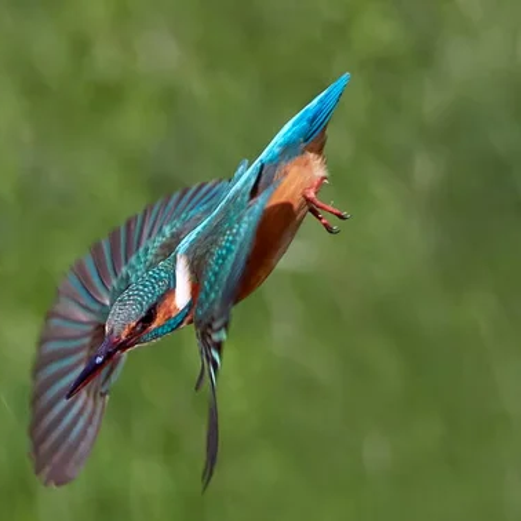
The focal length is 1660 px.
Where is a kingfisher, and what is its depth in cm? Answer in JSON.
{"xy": [174, 284], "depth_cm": 59.3}
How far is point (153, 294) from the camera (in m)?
0.594
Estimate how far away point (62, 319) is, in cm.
67.3
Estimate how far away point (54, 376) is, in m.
0.643
